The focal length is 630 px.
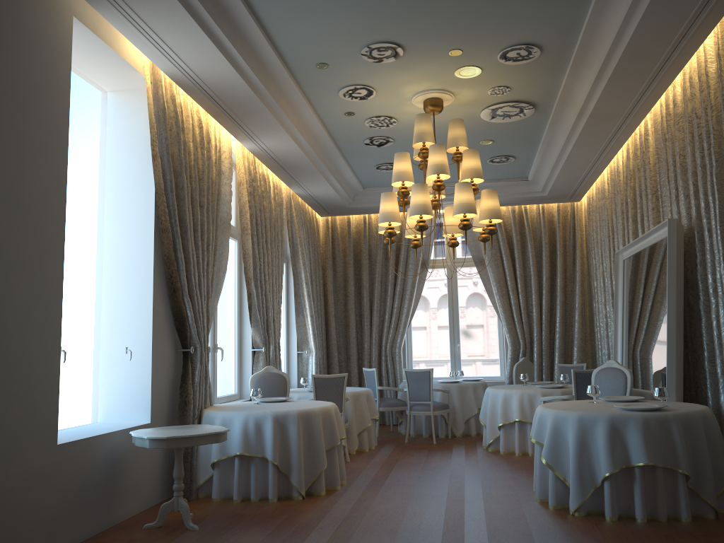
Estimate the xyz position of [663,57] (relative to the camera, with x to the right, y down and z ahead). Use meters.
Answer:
(2.83, -2.01, 5.89)

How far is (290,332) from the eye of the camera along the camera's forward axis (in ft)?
36.5

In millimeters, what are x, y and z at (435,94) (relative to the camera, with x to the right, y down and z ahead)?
(837, -2025, 7169)

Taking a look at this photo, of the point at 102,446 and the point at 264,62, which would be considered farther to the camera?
the point at 264,62

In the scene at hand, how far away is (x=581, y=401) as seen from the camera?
618 cm

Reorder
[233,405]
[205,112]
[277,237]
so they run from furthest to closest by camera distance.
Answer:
[277,237] > [205,112] > [233,405]

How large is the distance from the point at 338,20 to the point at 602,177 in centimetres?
634

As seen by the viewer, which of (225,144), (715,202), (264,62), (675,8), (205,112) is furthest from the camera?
(225,144)

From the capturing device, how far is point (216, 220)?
7351 mm

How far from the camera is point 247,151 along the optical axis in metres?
8.60

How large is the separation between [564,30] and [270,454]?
15.9 ft

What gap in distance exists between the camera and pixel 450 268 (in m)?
12.4

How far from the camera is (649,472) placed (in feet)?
16.5

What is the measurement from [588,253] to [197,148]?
7716 mm

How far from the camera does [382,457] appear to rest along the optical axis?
8.18 meters

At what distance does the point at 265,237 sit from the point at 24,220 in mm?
4731

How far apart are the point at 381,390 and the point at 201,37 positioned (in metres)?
8.03

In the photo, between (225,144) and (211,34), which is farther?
(225,144)

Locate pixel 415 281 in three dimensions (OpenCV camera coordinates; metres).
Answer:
(1.02, 0.20, 11.94)

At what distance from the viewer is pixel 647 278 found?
7.18 meters

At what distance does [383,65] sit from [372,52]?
33 centimetres

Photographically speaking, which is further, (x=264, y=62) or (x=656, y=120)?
(x=656, y=120)

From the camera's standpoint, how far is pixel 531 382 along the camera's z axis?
9.23 m
